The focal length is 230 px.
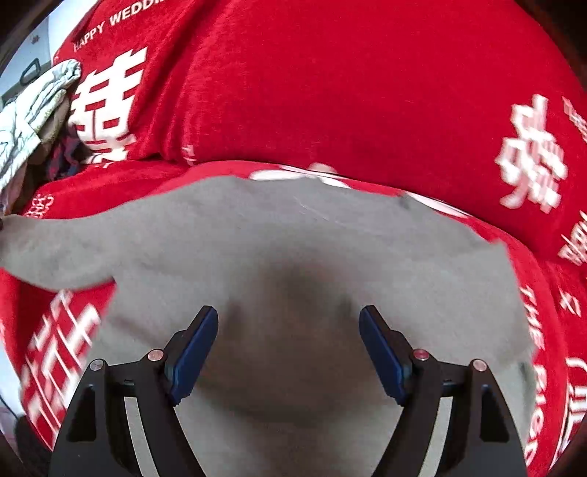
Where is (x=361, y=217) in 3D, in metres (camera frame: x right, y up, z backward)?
(0.080, 0.036, -0.236)

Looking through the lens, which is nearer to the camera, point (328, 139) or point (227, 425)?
point (227, 425)

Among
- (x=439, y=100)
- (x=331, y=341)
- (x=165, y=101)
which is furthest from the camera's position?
(x=165, y=101)

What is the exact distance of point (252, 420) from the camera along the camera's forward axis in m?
0.107

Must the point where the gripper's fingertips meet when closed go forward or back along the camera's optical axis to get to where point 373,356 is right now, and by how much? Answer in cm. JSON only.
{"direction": "back", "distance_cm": 3.8}

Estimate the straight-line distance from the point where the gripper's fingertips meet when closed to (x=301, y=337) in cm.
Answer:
2.9

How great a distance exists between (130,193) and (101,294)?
0.727 ft

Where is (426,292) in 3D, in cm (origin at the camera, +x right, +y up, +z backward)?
(12.1, -3.7, -16.9)

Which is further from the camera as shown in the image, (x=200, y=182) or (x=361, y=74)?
(x=200, y=182)

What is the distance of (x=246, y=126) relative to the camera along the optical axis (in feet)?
0.937

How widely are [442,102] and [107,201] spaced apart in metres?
0.511

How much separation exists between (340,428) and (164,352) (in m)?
0.110

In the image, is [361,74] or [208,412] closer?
[208,412]

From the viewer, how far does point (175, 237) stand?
0.199 m

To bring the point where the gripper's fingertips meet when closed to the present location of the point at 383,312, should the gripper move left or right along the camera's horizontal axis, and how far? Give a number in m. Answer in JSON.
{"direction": "right", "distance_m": 0.072}

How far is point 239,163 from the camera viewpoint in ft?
1.116

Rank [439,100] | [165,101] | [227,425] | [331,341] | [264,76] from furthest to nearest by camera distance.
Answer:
[165,101] → [264,76] → [439,100] → [331,341] → [227,425]

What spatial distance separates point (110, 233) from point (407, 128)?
378 millimetres

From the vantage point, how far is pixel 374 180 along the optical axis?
0.294 m

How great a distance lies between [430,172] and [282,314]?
0.263 metres

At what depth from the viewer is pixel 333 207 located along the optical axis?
0.808ft

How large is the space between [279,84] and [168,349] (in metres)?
0.295

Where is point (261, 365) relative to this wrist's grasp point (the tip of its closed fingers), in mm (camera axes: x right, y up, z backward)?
(-18, -37, -2)

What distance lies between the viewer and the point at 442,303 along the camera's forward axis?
0.161 meters

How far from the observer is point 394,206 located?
0.834ft

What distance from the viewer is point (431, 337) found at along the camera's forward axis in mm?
141

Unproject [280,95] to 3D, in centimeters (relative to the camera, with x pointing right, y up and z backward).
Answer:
(-0.9, 19.7, -23.8)
